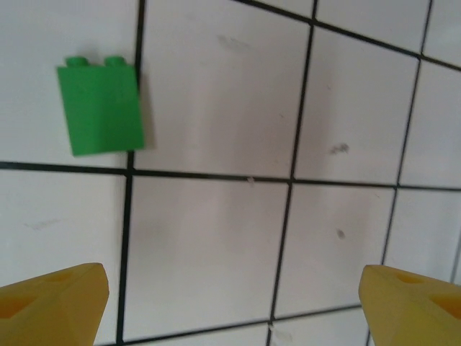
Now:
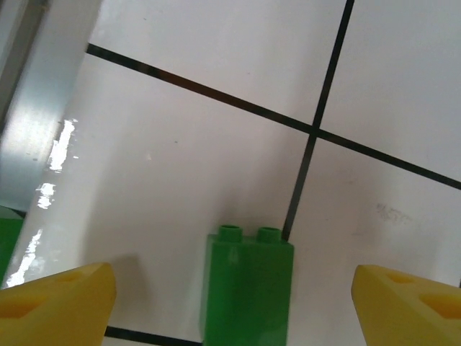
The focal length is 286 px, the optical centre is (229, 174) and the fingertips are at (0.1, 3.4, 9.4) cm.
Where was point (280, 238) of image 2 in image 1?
[128, 61]
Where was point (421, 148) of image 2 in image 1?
out of view
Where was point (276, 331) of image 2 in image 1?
[131, 130]
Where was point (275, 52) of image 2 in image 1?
out of view
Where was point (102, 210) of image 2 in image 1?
out of view
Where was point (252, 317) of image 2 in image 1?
[107, 121]
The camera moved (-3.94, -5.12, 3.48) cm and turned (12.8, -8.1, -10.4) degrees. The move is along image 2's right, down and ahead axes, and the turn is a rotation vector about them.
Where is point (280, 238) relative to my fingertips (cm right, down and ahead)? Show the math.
In image 1: (128, 61)
Lens distortion: small
With the camera's turn undone = (128, 61) rotated by (-12.8, 8.1, 10.4) degrees = (191, 121)
Disparity in y = 121 − 238 = -117 px
Pixels from centre = 121 − 174 = -53 px
Depth = (focal length × move down − pixels from centre × move ahead) ÷ disparity = (286 × (-5.12) − (-53) × 3.48) ÷ (-117) = (-1464.32 − (-184.44)) ÷ (-117) = -1279.88 ÷ (-117) = 10.9 cm
Right of the camera = (x − centre x) × depth ÷ focal length = (280 − 229) × 10.9 ÷ 286 = 1.9 cm
Down from the camera = (y − centre y) × depth ÷ focal length = (238 − 174) × 10.9 ÷ 286 = 2.4 cm
From the fingertips = (right, down, depth) − fingertips = (1.9, 2.4, 10.9) − (0.1, 3.4, 9.4) = (1.8, -1.0, 1.5) cm
Would the fingertips close on that exact spot? no
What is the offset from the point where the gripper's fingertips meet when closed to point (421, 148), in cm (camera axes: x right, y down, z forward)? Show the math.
In image 1: out of view, so can't triangulate
Depth by eye ≈ 13.6 cm
Right of the camera ≈ 9.3 cm
Down from the camera ≈ -1.2 cm
From the fingertips = (right, down, depth) − fingertips = (9.3, -1.2, 13.6) − (0.1, 3.4, 9.4) = (9.2, -4.6, 4.2) cm
Would the fingertips close on that exact spot? no
